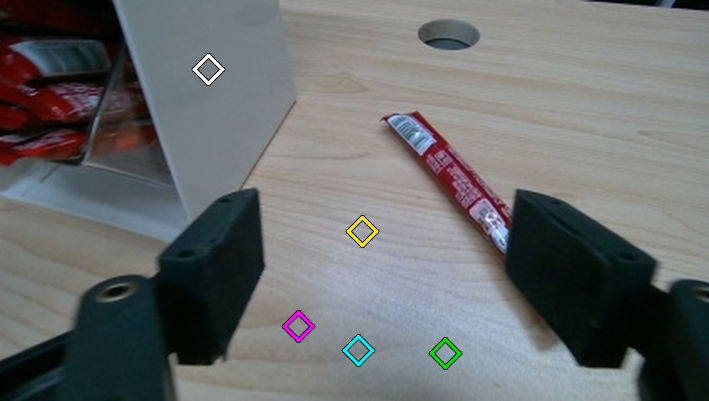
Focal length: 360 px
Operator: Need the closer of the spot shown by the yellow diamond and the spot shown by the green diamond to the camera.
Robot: The spot shown by the green diamond.
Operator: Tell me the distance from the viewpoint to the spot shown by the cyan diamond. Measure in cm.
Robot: 15.0 cm.
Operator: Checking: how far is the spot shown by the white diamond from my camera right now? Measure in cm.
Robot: 15.7 cm.
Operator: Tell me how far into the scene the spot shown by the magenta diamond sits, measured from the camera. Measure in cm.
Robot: 15.7 cm.
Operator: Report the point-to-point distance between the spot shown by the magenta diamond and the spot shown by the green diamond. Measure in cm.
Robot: 6.3 cm.
